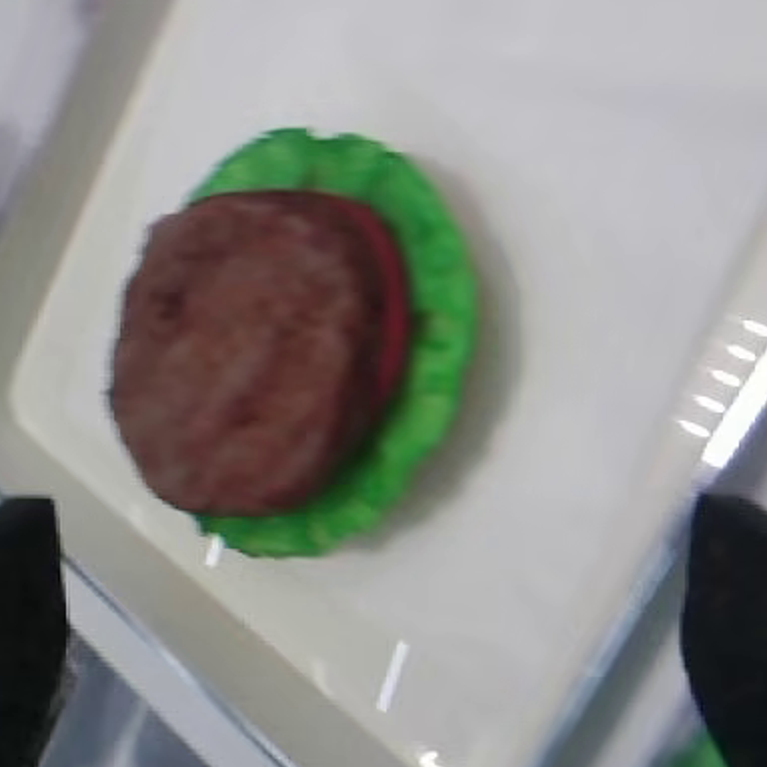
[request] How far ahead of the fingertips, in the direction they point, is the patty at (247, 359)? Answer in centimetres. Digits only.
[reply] 13.4
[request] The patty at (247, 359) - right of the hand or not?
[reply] Nope
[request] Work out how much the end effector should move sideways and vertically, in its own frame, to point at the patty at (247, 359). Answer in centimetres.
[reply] left 3.3 and down 2.7
